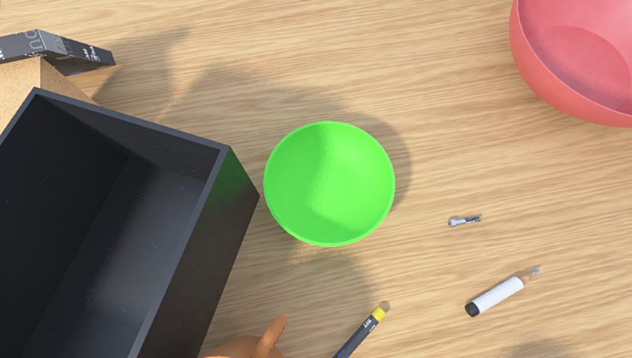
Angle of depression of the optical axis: 72 deg
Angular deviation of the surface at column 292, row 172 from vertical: 56 deg
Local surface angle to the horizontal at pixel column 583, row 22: 42 deg
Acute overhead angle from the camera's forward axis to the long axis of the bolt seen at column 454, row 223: 81 deg
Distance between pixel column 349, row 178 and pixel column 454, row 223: 11.8 cm
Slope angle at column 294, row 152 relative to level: 48 deg
